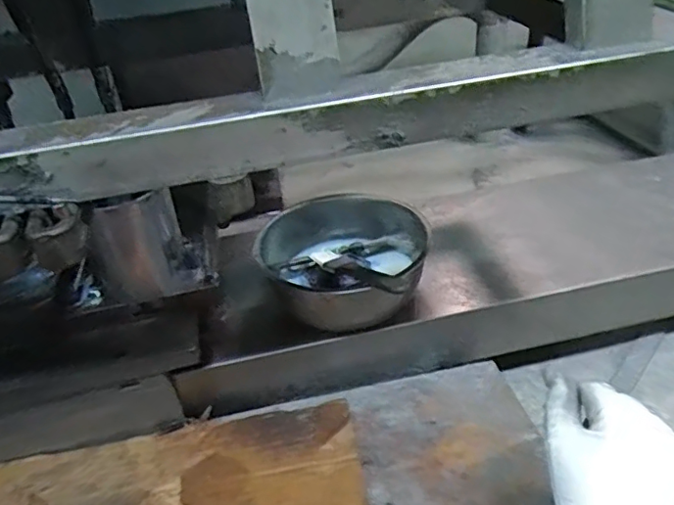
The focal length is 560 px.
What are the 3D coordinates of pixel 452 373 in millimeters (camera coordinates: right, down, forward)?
(127, 133, 619)

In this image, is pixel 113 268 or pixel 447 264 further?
pixel 447 264

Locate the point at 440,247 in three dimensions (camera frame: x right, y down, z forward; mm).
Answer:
(129, -7, 705)

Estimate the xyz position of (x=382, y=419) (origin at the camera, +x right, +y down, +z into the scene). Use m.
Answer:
(0.046, 0.169, 0.567)

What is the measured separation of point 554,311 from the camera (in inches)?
24.82

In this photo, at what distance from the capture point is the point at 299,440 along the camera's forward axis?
0.546 metres

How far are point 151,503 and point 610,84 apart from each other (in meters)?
0.515

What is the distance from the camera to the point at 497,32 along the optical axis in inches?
41.86

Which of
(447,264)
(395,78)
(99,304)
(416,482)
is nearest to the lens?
(395,78)

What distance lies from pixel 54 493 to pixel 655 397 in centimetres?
64.4

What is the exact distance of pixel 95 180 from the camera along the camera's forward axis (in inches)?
14.43

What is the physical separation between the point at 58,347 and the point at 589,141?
3.507 feet

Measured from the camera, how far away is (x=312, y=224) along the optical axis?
0.655 m

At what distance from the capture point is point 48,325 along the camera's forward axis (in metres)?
0.547

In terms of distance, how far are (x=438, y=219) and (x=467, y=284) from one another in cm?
12.9

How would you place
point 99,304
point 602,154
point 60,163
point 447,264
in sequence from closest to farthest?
point 60,163, point 99,304, point 447,264, point 602,154

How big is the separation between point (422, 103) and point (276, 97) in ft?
0.326

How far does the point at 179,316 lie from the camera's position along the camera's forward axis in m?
0.590

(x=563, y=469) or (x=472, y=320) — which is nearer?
(x=563, y=469)

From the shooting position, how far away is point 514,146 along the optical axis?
4.011 ft

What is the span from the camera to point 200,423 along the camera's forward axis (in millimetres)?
581

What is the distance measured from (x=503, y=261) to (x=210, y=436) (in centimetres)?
38.5
